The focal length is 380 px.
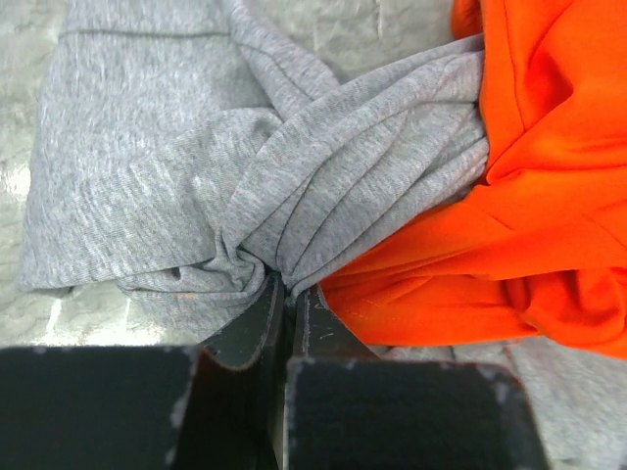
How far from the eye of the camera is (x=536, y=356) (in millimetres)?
193

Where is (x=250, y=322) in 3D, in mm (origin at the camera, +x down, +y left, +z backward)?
(21, 15, -94)

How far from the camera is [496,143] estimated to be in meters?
0.147

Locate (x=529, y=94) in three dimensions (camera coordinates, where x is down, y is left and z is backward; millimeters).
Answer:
(-54, -81, -142)

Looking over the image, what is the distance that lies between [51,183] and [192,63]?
75mm

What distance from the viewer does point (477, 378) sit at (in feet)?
0.105

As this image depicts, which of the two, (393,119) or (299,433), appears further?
(393,119)

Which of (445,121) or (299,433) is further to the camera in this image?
(445,121)

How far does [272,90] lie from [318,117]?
0.098ft

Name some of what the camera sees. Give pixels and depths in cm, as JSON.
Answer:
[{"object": "grey garment", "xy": [295, 176], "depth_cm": 12.7}]

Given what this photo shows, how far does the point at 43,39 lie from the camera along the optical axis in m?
0.170

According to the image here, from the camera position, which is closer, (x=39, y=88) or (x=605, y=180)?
(x=605, y=180)

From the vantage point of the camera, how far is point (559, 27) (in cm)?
13.2

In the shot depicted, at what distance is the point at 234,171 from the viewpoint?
0.449 feet

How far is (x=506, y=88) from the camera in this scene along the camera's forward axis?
143 millimetres

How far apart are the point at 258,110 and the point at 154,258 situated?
0.215 feet

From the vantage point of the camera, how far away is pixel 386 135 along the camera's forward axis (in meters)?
0.136

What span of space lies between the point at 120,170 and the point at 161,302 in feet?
0.163
